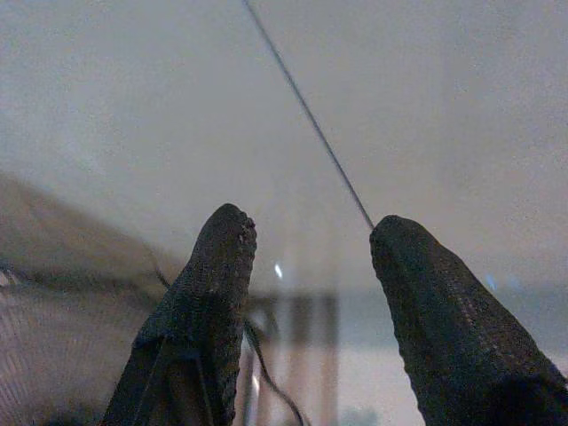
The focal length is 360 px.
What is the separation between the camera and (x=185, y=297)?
68mm

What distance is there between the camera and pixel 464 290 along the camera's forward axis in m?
0.07

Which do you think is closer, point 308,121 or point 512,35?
point 512,35

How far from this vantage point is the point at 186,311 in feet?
0.21

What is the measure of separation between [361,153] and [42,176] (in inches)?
12.14

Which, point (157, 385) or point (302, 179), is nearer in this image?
point (157, 385)

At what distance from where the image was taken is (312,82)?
203 millimetres

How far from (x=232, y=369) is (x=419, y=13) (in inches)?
6.33

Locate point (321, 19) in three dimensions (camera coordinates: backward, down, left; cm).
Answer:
(-16.5, -9.1, -1.6)

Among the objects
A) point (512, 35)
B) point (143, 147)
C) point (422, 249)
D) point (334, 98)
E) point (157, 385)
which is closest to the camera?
point (157, 385)

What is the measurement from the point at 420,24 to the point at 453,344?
151mm

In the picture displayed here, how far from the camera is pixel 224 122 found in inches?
9.65

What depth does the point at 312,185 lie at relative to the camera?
0.31 m

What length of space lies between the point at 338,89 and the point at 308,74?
0.02 m

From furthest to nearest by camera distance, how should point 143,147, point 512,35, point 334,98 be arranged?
point 143,147, point 334,98, point 512,35

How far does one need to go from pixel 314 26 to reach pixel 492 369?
16.2 cm

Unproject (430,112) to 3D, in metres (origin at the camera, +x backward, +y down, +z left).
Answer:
(-0.213, -0.062, -0.085)

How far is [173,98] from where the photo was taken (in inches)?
8.93

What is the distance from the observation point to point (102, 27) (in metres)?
0.18

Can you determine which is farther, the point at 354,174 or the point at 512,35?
the point at 354,174

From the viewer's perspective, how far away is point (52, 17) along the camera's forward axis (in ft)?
0.58

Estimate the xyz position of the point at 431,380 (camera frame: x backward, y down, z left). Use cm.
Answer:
(-6.6, 3.0, -2.6)

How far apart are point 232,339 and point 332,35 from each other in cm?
15.3
